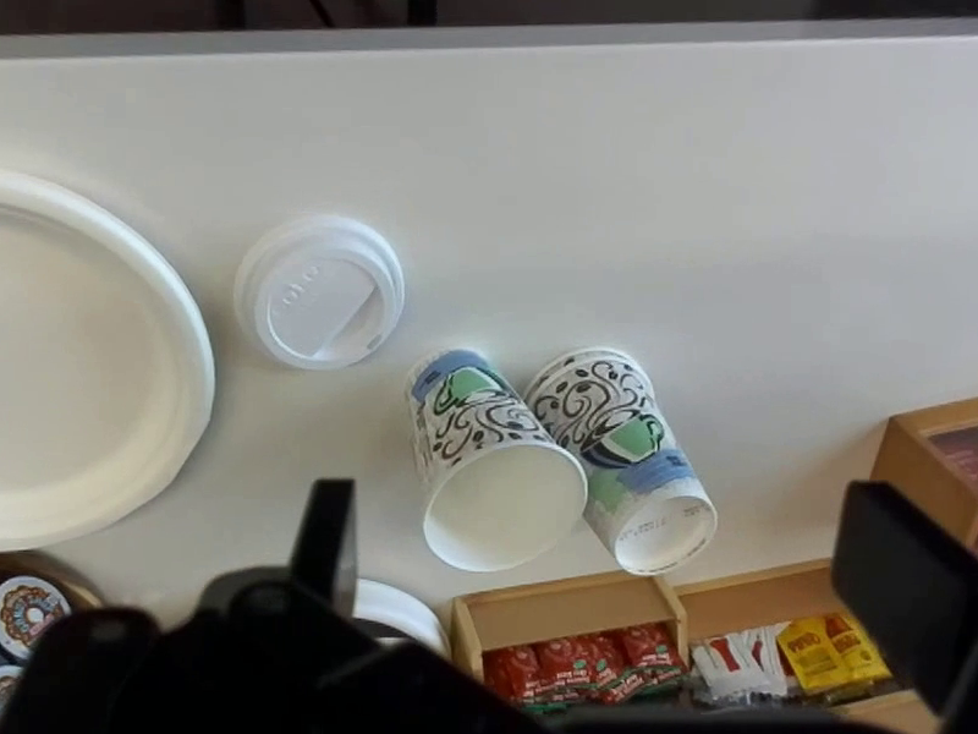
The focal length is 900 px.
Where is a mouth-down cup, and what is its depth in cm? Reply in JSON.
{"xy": [615, 428], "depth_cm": 50.5}
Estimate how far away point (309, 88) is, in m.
0.42
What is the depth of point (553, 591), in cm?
68.7
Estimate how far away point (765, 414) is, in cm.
62.5
